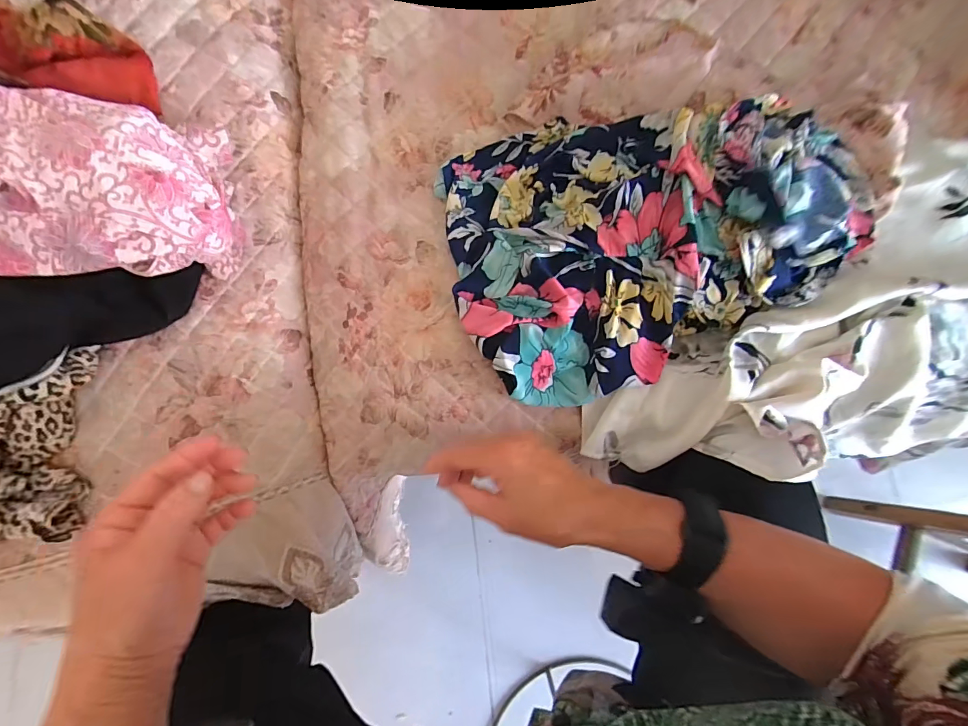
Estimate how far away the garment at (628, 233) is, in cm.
38.5
